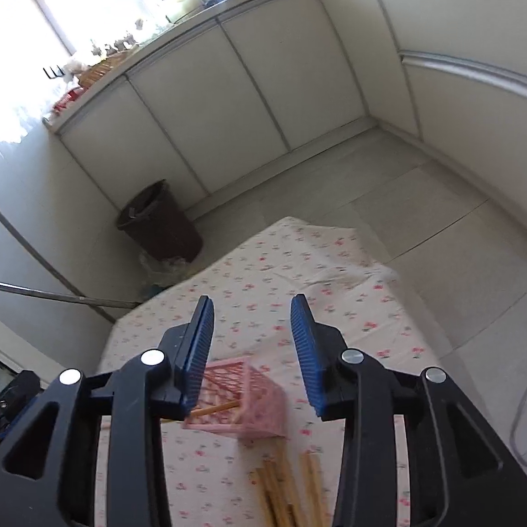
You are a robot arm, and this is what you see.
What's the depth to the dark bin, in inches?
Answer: 37 inches
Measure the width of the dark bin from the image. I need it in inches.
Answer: 8 inches
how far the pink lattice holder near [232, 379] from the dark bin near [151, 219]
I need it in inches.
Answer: 30 inches
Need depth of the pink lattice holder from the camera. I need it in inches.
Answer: 11 inches
